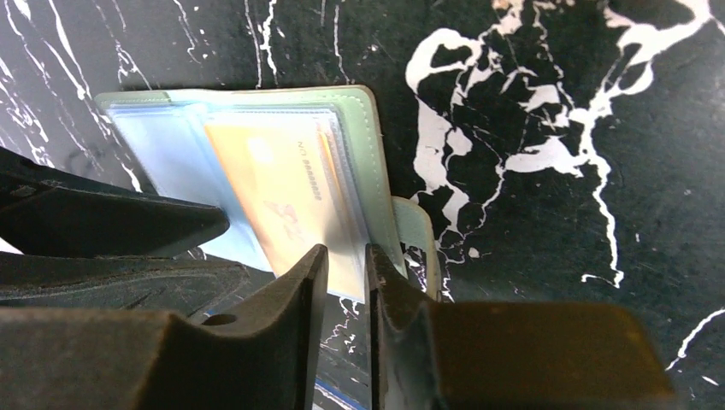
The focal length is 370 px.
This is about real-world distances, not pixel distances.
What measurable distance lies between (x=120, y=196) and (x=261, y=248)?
0.07 metres

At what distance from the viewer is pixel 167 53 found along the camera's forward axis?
0.15 meters

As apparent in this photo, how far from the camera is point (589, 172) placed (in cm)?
9.4

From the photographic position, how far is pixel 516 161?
102 millimetres

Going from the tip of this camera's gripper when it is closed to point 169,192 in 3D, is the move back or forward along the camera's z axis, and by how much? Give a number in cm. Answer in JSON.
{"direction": "forward", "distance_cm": 5.5}

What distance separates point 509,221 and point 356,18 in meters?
0.07

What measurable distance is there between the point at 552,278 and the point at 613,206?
34mm

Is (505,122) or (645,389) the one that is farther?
(505,122)

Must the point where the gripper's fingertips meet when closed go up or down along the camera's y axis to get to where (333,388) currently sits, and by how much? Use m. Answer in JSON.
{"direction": "down", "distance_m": 0.127}

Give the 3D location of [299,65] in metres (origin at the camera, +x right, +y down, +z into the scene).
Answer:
(-0.021, -0.046, 0.120)

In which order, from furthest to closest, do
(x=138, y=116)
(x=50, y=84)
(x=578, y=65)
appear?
(x=50, y=84)
(x=138, y=116)
(x=578, y=65)

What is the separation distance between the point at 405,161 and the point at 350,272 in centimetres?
6.7

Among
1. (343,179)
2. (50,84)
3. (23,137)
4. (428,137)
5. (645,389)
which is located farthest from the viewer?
(23,137)

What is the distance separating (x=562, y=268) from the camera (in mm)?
116

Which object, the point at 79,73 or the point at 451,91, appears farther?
the point at 79,73

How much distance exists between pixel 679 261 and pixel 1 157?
0.23m

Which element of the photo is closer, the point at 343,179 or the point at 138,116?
the point at 343,179

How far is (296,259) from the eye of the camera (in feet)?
0.58

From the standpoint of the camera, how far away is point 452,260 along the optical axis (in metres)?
0.14

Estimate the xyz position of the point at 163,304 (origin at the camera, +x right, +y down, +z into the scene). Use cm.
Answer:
(-8.0, 3.8, 14.7)

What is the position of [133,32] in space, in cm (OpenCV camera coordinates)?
(-9.5, -7.3, 15.2)

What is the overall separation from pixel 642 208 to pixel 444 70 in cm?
6.2

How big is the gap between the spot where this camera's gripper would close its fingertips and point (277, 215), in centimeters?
3.6

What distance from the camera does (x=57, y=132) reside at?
263 millimetres

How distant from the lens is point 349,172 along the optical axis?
0.13 metres

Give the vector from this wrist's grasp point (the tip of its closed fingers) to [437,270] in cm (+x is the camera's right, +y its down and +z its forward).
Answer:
(3.6, 0.6, -0.6)

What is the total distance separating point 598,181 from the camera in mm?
94
